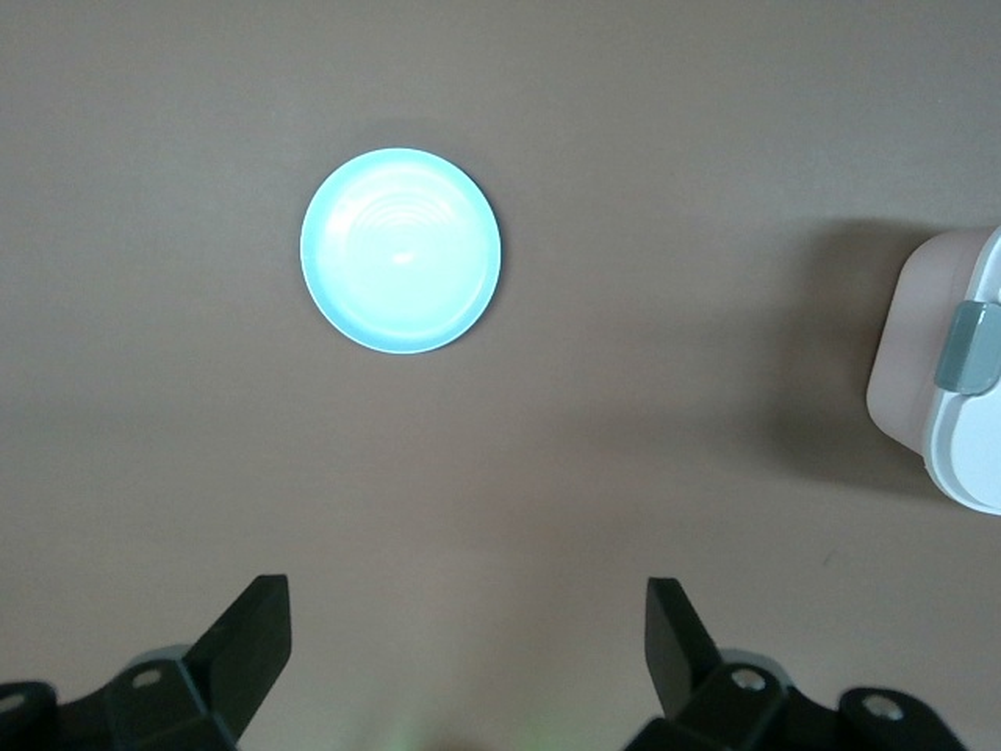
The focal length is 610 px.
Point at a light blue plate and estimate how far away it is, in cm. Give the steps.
Pixel: (401, 238)
Edges: (400, 149), (400, 352)
Size in the image = 352 − 149 = 203 px
Real size ≈ 18.4 cm
Distance = focal length × real size / size in the image = 610 × 18.4 / 203 = 55.3 cm
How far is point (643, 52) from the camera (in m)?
0.53
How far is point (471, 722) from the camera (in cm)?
67.6
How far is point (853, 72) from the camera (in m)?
0.53
